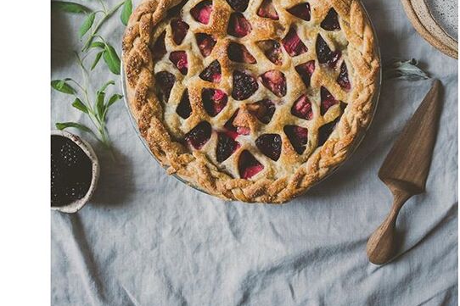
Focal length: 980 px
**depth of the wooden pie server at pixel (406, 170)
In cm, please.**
97.8

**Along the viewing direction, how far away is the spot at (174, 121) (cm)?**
93.6

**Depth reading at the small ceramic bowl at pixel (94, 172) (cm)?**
94.3

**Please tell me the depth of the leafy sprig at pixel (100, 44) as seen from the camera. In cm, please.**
97.5

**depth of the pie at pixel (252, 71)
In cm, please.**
93.6

